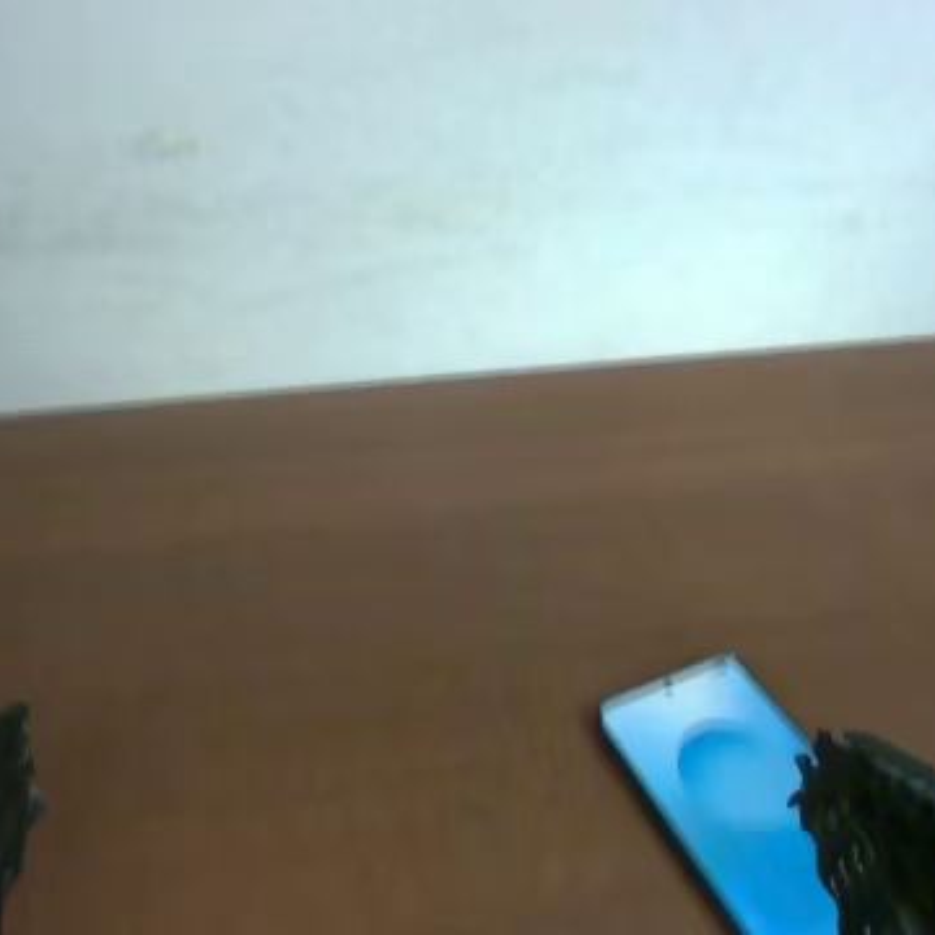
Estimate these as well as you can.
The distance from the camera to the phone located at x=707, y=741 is thirty-five centimetres.
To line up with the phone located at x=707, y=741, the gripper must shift right.
